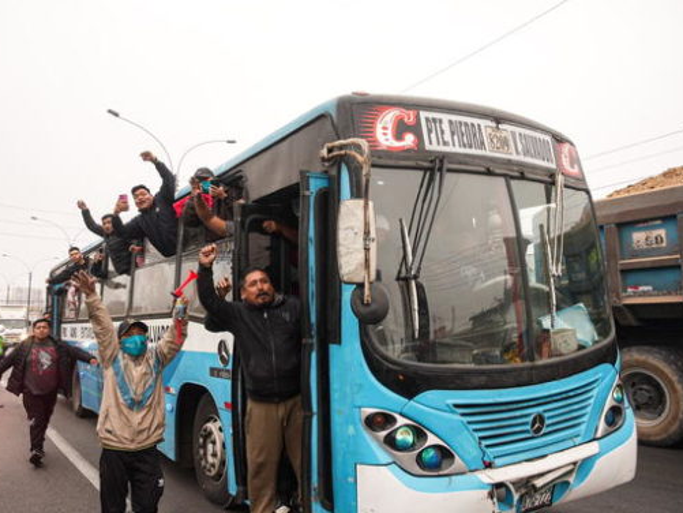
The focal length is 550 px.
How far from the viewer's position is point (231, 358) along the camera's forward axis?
424 cm

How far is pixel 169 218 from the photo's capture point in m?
5.47

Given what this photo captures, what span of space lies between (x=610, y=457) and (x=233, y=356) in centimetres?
255

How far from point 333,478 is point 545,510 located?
2.18m

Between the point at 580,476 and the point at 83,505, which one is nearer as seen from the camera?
the point at 580,476

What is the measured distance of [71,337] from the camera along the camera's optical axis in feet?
32.2

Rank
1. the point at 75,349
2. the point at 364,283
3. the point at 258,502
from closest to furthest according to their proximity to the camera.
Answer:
the point at 364,283 < the point at 258,502 < the point at 75,349

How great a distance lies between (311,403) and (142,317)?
3529 mm

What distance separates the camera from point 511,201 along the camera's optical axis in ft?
11.8

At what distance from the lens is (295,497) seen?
374 cm

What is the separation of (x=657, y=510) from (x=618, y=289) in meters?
2.78

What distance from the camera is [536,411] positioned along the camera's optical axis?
10.6 ft

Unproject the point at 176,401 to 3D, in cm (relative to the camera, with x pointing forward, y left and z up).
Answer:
(522, 158, -139)

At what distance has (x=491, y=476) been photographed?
2.98 meters

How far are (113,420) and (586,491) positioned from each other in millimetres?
3118

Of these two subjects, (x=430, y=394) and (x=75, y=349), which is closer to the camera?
(x=430, y=394)

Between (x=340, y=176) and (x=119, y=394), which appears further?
(x=119, y=394)

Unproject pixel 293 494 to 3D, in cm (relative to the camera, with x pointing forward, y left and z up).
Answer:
(374, 33, -162)

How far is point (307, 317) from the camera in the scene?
3319 mm

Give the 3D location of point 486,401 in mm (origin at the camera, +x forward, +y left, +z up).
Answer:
(3085, -797, -803)

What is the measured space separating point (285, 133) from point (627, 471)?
3.19 m

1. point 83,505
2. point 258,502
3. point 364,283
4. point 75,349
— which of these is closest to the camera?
point 364,283

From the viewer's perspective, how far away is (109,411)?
3.83 meters
